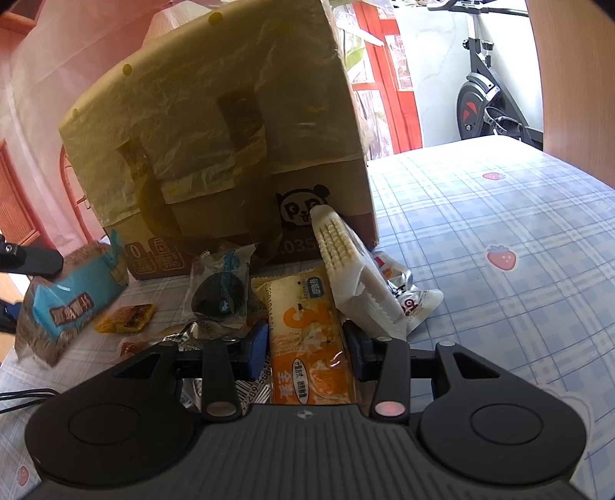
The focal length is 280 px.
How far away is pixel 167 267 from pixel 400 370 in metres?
0.284

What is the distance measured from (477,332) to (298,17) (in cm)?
22.4

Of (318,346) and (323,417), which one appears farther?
(318,346)

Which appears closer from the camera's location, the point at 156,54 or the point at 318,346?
the point at 318,346

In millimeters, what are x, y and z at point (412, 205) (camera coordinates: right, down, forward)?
(111, -52, 280)

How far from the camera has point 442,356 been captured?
76mm

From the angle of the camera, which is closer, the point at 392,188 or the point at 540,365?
the point at 540,365

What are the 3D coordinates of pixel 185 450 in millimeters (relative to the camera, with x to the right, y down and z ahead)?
(-22, 36, 42)

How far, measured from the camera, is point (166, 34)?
0.148 meters

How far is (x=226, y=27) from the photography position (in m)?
0.142

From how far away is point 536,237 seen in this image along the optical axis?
18.1cm

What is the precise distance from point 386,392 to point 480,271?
160 mm

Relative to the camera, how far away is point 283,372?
0.112m

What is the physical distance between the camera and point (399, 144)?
2.132ft

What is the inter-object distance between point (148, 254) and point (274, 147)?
0.192 meters

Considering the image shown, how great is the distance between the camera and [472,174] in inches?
11.88

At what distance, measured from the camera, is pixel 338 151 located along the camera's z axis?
0.628ft

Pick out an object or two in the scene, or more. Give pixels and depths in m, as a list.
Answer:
- table (499,215): 0.222 m
- orange snack bar (307,339): 0.122 m
